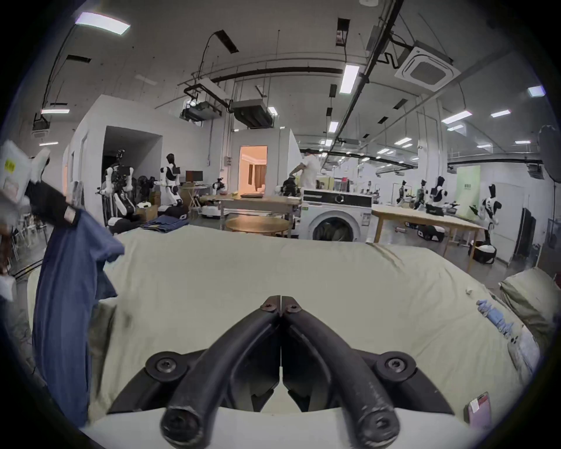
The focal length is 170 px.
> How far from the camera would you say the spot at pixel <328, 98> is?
I'd say 588.9 centimetres.
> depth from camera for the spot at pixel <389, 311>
Maybe 34.3 centimetres.
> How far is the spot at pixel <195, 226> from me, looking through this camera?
Looks like 103.8 centimetres.
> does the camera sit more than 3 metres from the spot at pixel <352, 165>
yes
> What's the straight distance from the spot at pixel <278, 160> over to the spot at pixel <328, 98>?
399.7 centimetres
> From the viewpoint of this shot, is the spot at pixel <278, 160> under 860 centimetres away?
yes
